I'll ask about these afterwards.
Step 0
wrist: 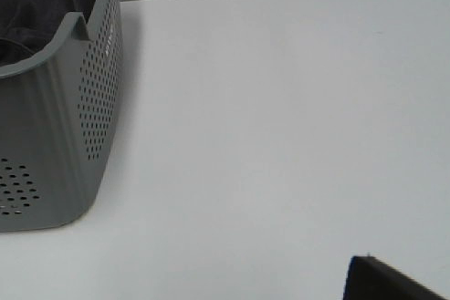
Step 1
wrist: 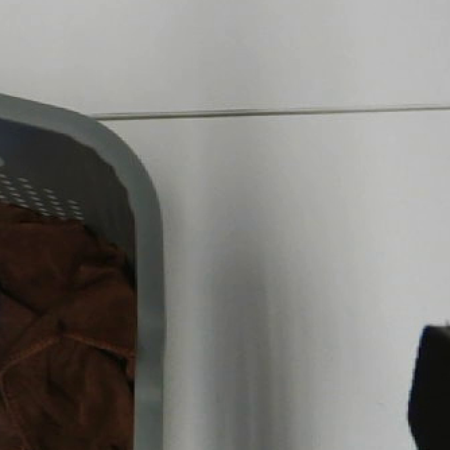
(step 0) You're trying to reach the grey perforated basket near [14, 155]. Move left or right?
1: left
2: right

1

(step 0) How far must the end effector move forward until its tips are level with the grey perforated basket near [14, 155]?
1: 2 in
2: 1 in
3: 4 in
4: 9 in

4

